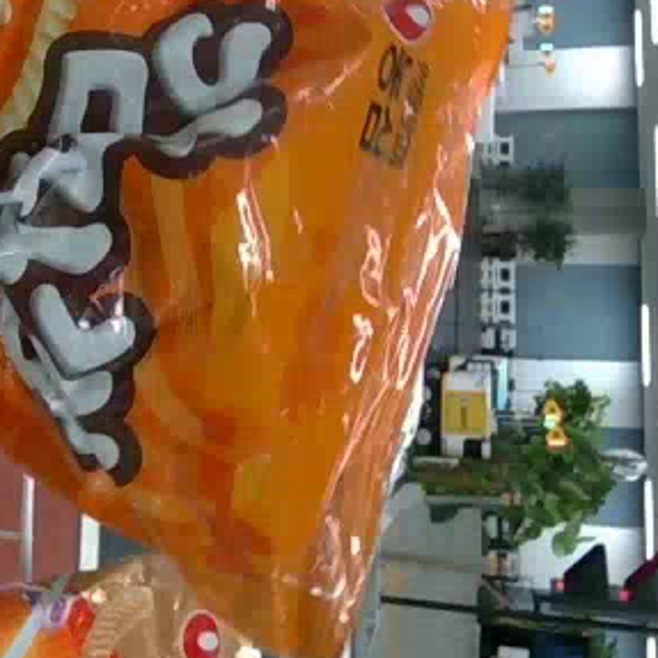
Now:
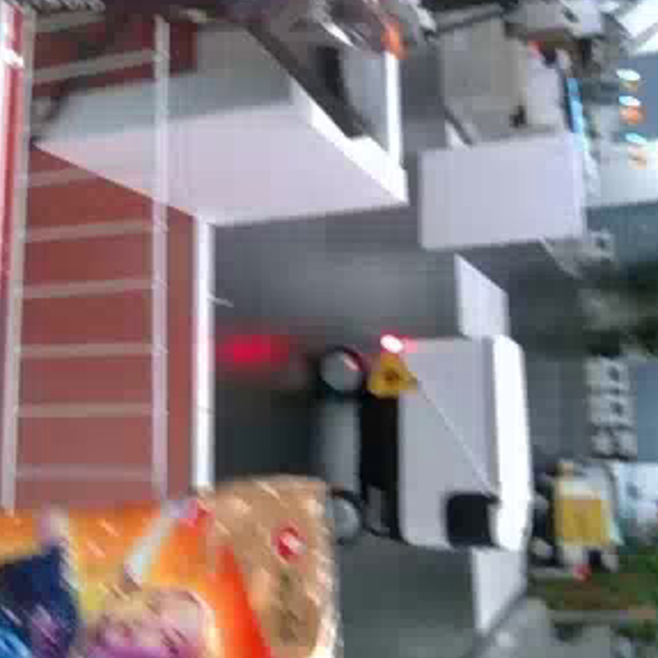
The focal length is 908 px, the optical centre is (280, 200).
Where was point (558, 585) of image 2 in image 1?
[434, 471]
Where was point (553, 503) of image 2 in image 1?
[440, 396]
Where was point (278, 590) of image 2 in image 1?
out of view
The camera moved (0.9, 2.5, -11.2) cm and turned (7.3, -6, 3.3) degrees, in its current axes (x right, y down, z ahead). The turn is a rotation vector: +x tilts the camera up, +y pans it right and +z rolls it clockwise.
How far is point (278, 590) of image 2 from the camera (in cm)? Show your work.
Same point in image 1: out of view, so can't triangulate
Depth by eye ≈ 34.1 cm
